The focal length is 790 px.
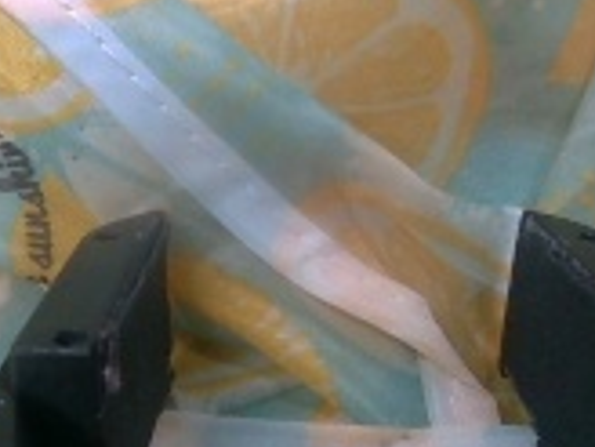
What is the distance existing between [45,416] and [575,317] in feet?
0.168

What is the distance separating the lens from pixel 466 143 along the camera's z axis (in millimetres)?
130

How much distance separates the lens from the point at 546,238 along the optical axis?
0.087 meters

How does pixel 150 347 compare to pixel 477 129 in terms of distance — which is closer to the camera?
pixel 150 347

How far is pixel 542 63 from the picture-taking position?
13.2cm

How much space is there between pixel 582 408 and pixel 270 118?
2.32 inches

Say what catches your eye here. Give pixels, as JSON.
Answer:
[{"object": "lemon-print cloth bag", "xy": [346, 9]}]

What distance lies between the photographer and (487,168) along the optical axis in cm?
13.0

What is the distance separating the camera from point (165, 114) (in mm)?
110

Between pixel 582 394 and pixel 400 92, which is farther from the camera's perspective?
pixel 400 92

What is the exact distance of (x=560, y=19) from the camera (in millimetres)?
131

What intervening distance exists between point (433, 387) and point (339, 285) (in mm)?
21

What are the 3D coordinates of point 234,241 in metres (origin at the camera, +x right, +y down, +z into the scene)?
(-0.009, 0.003, 0.113)

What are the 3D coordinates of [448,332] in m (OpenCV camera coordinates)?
(0.019, 0.014, 0.102)

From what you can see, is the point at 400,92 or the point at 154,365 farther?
the point at 400,92

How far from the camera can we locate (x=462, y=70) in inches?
4.99

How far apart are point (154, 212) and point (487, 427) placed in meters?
0.052

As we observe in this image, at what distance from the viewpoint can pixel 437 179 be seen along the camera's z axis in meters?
0.129
